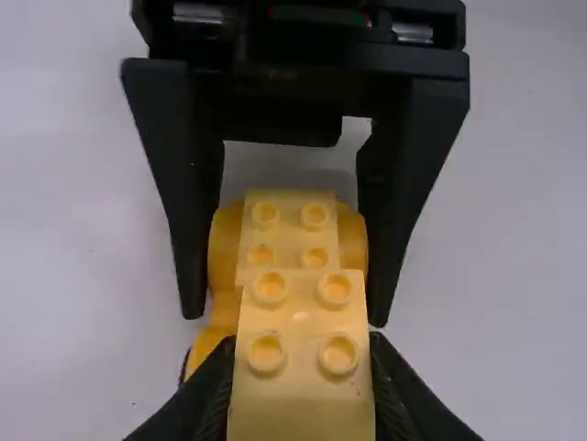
[request] depth of the point at (502,25)
I need it in cm. Leave out the unit.
[reply] 27.2
[request] How distant is the point at (175,72) from the point at (385,394) (cm)? Leave out the unit.
[reply] 9.2
[request] How far is the point at (563,132) from where the picture was taken (cm)? Leave out the unit.
[reply] 21.2
[request] I'd like to know the distance between the point at (215,23) and the point at (502,25). I need it in cm. Leave out the unit.
[reply] 26.6
